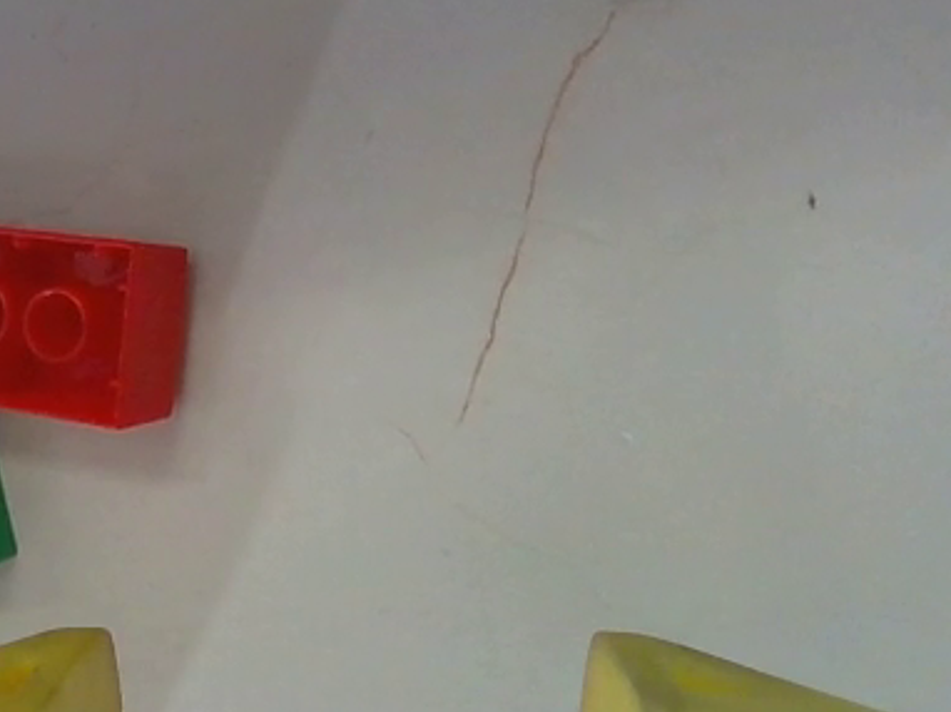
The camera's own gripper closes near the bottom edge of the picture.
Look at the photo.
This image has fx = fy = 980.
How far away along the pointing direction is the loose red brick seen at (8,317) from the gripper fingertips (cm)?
8.4 centimetres
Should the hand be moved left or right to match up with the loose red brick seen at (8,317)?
left
